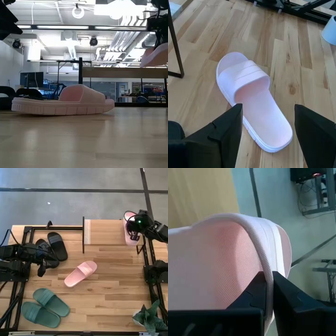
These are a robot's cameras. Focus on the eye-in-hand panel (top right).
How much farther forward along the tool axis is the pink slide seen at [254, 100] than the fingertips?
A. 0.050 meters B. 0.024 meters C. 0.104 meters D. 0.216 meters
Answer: D
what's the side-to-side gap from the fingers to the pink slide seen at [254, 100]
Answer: Left: 0.018 meters.
